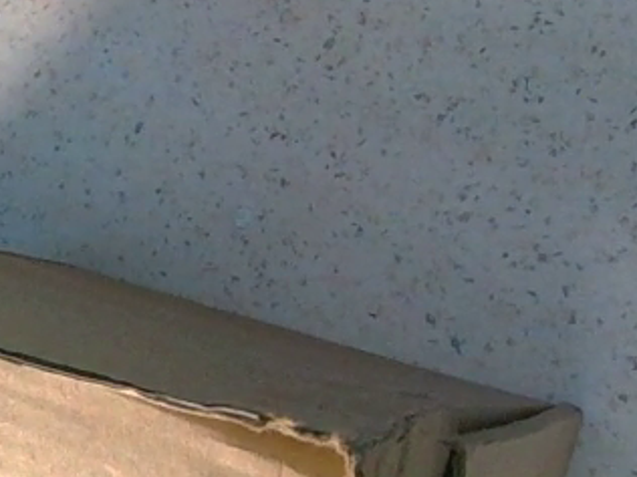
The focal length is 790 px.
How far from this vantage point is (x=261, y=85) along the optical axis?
11.89 inches

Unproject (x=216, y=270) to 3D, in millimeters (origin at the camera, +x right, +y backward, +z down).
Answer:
(-37, -293, 12)

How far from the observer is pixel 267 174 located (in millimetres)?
293

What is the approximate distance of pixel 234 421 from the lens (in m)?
0.10

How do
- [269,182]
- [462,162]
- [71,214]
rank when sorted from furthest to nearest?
[71,214]
[269,182]
[462,162]

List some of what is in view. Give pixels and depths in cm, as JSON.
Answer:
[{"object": "box", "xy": [111, 403], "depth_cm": 11.3}]

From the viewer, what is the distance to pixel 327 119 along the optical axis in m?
0.29

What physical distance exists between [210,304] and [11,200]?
0.368ft

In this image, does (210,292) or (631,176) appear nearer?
(631,176)

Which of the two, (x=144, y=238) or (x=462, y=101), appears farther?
(x=144, y=238)

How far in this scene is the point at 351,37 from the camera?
290 millimetres

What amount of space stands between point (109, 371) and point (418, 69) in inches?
7.40

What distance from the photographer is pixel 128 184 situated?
318 millimetres

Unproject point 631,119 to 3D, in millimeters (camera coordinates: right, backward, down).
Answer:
(98, -242, -37)

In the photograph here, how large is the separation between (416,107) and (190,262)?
10.1cm

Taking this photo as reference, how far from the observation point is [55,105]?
0.34 metres

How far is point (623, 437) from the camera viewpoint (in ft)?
0.73
